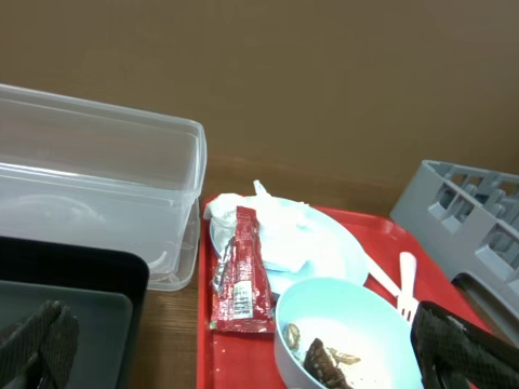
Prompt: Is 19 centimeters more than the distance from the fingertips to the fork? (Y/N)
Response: N

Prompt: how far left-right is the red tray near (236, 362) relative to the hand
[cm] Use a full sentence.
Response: The left/right displacement of the red tray relative to the tool tip is 0.7 centimeters to the left.

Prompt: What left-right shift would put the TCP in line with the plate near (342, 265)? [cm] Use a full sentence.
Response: The side-to-side move that centers the gripper on the plate near (342, 265) is 11.4 centimeters to the right.

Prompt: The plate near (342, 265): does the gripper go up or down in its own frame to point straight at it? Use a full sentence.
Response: For pointing at the plate near (342, 265), the required vertical shift in the gripper frame is down.

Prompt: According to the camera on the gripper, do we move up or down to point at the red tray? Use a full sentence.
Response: To point right at the red tray, the image-frame shift for the gripper is down.

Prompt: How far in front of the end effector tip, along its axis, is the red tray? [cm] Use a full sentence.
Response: The approach depth from the fingertips to the red tray is about 12.0 centimeters.

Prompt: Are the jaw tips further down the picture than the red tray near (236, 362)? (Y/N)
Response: N.

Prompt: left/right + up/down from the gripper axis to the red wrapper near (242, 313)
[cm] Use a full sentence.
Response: Aligning the claw with the red wrapper near (242, 313) in the tool frame takes 0.2 centimeters to the left and 14.8 centimeters down.

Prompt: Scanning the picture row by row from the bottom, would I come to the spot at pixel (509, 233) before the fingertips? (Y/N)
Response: N.

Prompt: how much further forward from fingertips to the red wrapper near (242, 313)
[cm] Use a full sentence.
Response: The along-axis distance from the fingertips to the red wrapper works out to 15.2 centimeters.

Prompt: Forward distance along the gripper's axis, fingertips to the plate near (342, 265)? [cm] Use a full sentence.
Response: Projected onto the approach axis, the distance from the fingertips to the plate near (342, 265) comes to 26.3 centimeters.

